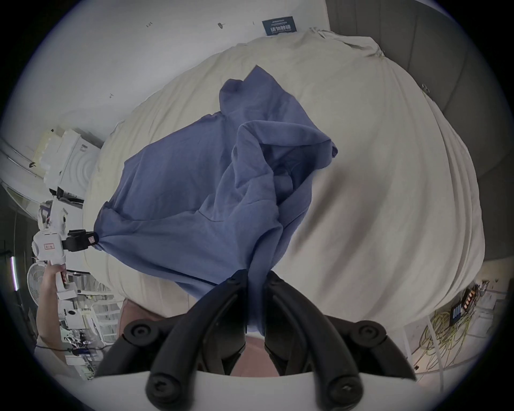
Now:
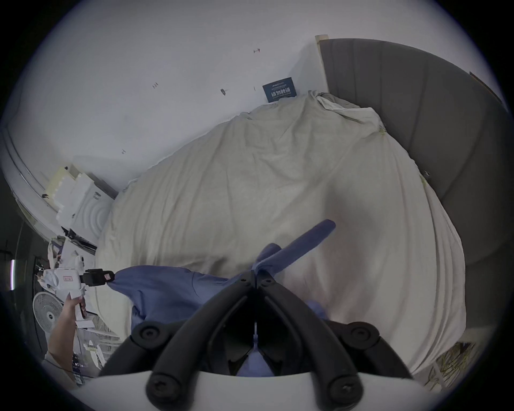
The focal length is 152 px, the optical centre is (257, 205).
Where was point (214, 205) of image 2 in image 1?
[203, 106]
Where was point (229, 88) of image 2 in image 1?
[226, 22]
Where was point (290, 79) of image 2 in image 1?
[291, 17]
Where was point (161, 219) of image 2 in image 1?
[146, 137]
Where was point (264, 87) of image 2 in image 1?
[264, 22]
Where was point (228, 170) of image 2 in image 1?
[220, 80]
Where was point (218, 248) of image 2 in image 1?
hidden
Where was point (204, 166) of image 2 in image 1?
[195, 83]
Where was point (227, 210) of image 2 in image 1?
[218, 106]
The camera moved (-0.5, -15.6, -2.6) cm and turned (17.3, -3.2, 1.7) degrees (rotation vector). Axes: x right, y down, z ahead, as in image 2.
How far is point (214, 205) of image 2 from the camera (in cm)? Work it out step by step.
Match in image 1: (203, 106)
Lens distortion: too large to triangulate
Depth by eye ≈ 45.3 cm
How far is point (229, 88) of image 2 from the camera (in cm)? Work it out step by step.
Match in image 1: (226, 22)
Lens distortion: too large to triangulate
Depth by eye ≈ 71.5 cm
